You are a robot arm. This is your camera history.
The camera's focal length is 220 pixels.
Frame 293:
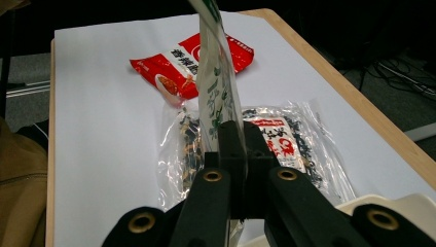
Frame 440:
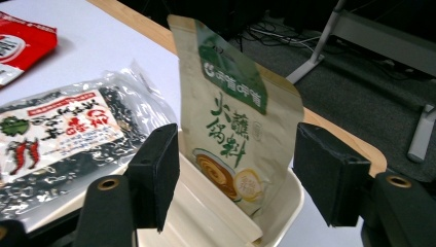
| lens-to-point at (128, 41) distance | 43.7 centimetres. |
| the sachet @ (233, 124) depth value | 17.9 centimetres. |
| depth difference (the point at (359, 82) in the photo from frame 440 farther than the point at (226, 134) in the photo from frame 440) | 136.3 centimetres. |
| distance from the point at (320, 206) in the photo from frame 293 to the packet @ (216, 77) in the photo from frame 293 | 9.4 centimetres. |
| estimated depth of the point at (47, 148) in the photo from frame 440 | 24.8 centimetres. |
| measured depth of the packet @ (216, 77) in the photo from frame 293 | 13.4 centimetres. |
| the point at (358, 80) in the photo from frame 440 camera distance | 155.4 centimetres. |
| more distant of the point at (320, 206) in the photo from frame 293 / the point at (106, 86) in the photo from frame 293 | The point at (106, 86) in the photo from frame 293. |
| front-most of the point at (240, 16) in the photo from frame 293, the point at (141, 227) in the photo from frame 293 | The point at (141, 227) in the photo from frame 293. |
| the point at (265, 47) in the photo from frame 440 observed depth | 172.9 centimetres. |
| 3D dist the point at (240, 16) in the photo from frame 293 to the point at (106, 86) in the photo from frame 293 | 39.6 centimetres. |
